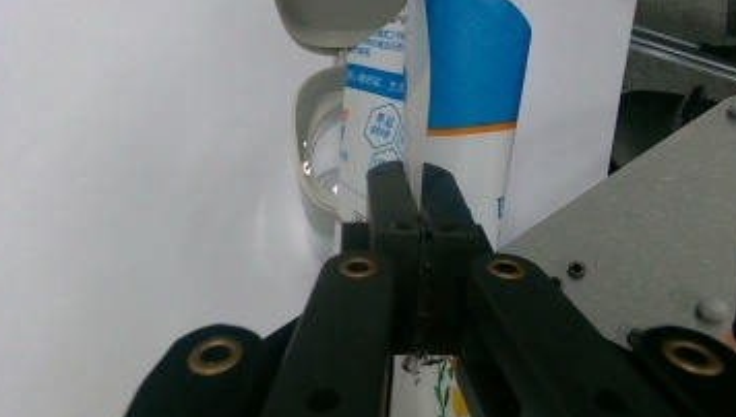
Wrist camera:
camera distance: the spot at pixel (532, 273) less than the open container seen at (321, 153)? Yes.
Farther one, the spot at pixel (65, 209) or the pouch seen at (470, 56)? The spot at pixel (65, 209) is deeper.
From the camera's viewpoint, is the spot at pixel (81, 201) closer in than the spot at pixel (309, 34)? No.
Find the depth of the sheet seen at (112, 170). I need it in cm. The depth is 29.4 centimeters.
